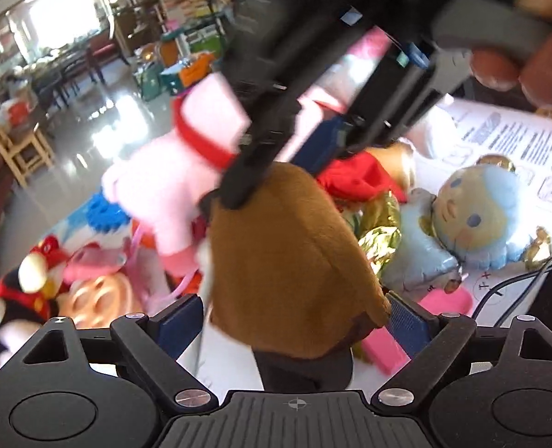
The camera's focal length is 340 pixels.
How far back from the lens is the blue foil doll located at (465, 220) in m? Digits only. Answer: 0.244
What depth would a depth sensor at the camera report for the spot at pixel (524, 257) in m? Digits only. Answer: 0.228
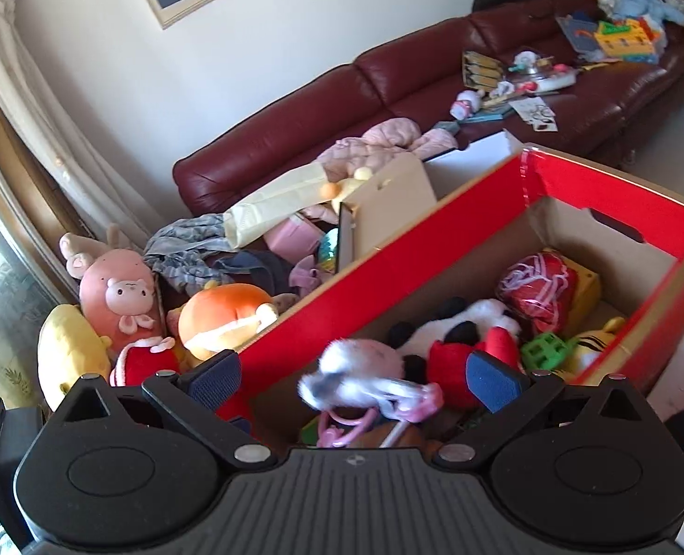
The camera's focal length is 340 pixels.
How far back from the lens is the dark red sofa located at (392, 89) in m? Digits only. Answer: 1.331
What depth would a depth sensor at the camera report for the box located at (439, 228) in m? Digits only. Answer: 0.380
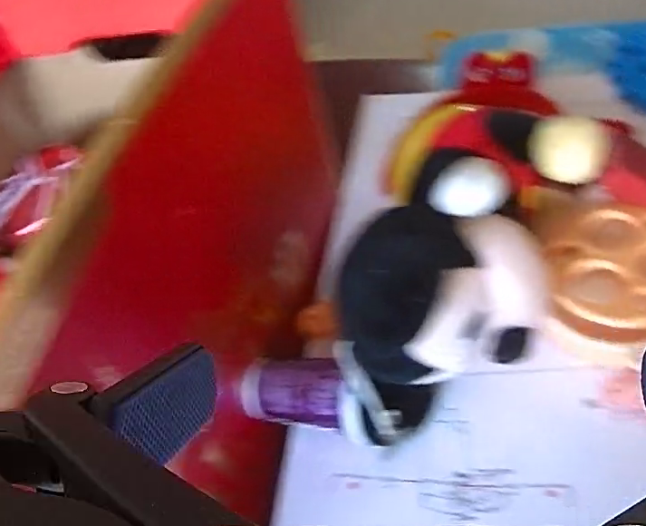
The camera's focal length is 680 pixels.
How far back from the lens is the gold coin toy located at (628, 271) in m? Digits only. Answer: 0.336
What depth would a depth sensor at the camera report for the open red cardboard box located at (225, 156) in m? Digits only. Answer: 0.341
